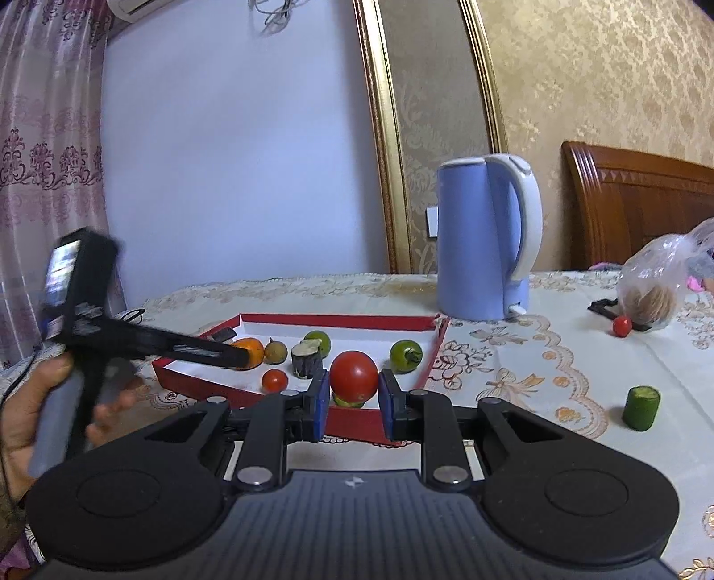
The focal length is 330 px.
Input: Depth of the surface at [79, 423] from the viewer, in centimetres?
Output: About 16.4cm.
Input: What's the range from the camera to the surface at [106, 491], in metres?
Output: About 0.042m.
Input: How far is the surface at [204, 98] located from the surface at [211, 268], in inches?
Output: About 26.7in.
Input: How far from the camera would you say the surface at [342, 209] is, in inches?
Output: About 43.0in.
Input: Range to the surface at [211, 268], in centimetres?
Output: About 120.4cm.
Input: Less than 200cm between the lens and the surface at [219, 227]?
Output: Yes.
